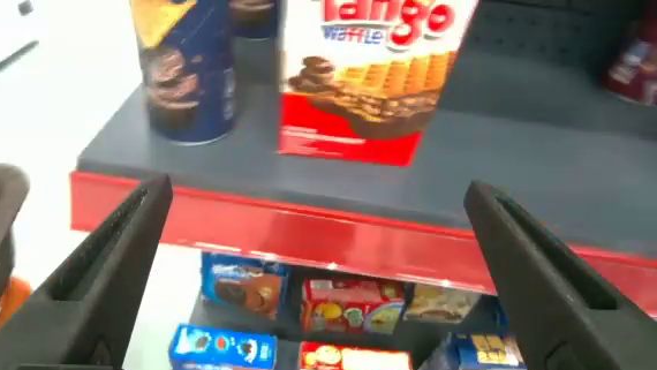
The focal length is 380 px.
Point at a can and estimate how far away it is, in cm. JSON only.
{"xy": [181, 27], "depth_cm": 21.3}
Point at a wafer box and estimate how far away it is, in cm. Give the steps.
Pixel: (369, 55)
Edges: (281, 79), (444, 83)
Size in the image = √((444 - 281)² + (83 - 79)²) = 163 px
Actual size ≈ 9.7 cm
Depth = focal length · actual size / size in the image = 380 · 9.7 / 163 = 22.6 cm
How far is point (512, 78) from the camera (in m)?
0.40
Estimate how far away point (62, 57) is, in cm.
226.8
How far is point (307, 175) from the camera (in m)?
0.26
